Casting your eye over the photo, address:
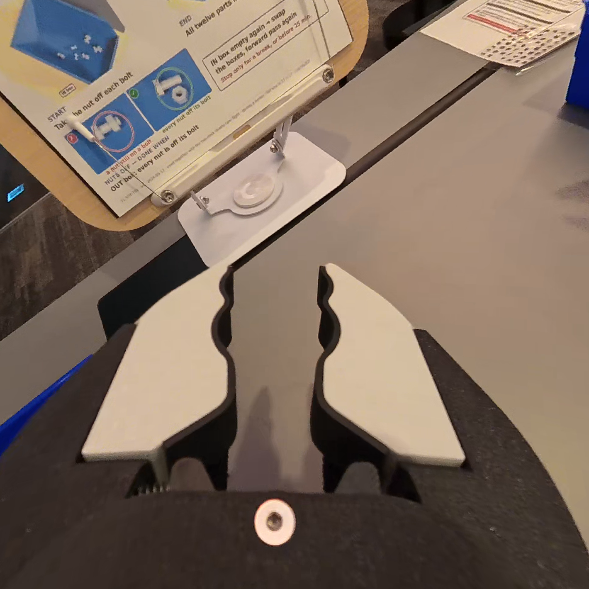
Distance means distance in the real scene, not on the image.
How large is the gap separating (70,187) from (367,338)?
0.31 m

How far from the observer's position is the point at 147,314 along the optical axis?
0.10 metres

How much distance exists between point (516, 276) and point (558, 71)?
293 mm

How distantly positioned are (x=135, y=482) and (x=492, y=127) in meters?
0.49

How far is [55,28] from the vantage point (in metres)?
0.23

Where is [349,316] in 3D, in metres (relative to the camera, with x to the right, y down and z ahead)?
(0.016, 0.006, 0.100)

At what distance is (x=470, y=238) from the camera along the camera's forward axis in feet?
1.13

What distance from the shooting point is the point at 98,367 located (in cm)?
7.7

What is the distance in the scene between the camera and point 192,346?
8.5 centimetres

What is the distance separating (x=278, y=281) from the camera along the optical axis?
39.1 centimetres

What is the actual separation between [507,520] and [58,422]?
83mm

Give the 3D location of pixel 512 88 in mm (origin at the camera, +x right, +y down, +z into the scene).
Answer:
(267, -255, 423)

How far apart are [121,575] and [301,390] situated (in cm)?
28.5

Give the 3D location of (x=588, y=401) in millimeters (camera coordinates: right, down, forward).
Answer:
(212, 78, 256)

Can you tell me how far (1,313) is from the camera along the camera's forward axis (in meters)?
1.80

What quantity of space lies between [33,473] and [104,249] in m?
2.00

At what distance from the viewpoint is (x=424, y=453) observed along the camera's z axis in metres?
0.07

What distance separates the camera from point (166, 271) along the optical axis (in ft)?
1.50
